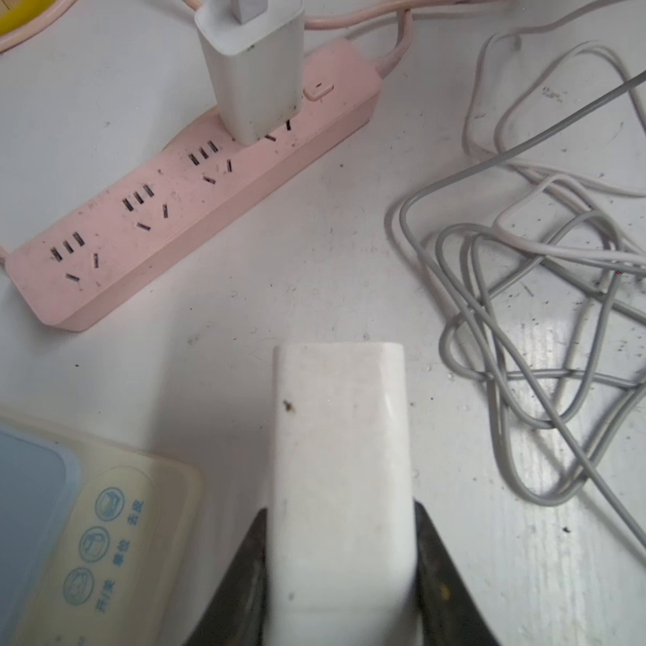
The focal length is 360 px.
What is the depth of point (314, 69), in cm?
22.1
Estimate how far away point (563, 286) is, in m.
0.21
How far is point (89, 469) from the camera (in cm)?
16.2
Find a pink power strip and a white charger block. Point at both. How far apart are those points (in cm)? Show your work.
Pink power strip: at (99, 254), depth ≈ 18.8 cm
White charger block: at (254, 52), depth ≈ 15.7 cm
Gap in the image plane ≈ 11.6 cm
Depth gap = 18.8 − 15.7 = 3.1 cm
Straight-line distance = √(gap in the image plane² + depth gap²) = √(11.6² + 3.1²) = 12.0 cm
